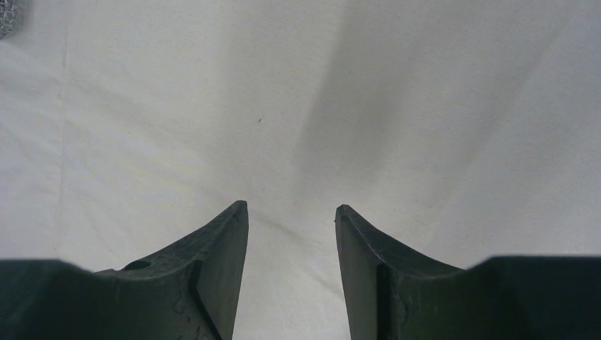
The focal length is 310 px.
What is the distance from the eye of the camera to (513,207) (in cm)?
18.9

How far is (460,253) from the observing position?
0.677 ft

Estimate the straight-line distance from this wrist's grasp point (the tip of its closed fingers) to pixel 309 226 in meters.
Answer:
0.080

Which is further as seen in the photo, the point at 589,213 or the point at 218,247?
the point at 589,213

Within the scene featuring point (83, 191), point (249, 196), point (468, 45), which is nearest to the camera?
point (468, 45)

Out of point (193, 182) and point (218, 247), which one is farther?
point (193, 182)

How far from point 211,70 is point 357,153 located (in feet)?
0.367

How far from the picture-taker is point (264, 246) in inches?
9.47

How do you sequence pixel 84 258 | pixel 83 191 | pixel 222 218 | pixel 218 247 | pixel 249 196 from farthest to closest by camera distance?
pixel 84 258
pixel 83 191
pixel 249 196
pixel 222 218
pixel 218 247

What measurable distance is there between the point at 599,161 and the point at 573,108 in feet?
0.116

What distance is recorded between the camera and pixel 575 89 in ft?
0.535

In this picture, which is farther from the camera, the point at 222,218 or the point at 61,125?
the point at 61,125

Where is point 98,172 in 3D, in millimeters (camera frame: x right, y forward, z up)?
(-166, 254, 1)

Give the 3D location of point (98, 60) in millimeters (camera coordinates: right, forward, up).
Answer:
(-144, 221, 83)

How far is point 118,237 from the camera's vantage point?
27.3 cm

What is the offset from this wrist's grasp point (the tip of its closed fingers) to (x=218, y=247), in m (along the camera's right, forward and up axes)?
(-0.020, -0.058, -0.004)

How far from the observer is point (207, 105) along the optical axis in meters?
0.213

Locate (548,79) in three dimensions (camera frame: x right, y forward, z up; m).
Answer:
(0.137, 0.164, 0.051)

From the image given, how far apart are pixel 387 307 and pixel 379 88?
14.8 centimetres

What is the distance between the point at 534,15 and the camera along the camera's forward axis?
0.515 ft

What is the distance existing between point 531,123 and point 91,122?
30.4 centimetres

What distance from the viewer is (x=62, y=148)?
0.255m

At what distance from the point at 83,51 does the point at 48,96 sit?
0.054m

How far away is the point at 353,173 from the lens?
0.205m

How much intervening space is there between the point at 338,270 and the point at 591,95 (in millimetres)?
185

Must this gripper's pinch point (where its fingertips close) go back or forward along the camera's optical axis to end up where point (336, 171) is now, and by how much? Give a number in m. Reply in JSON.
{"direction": "forward", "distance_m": 0.059}

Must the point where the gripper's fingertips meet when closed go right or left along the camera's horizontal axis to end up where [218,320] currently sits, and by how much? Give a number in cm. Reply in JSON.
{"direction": "left", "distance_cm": 2.1}
